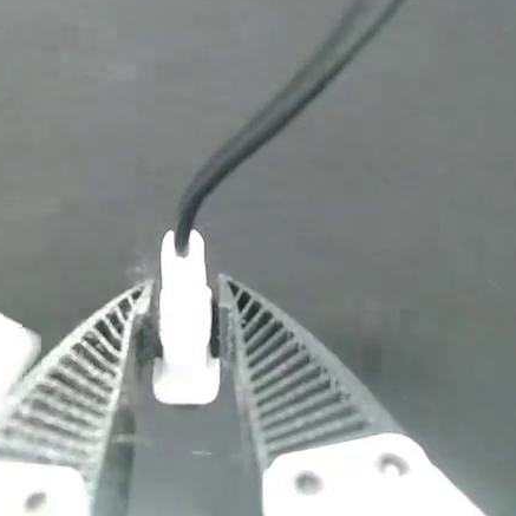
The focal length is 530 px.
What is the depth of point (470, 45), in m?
0.246
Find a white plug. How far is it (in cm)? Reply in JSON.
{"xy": [187, 371], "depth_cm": 12.6}
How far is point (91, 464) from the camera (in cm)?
8.0
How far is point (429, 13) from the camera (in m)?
0.250
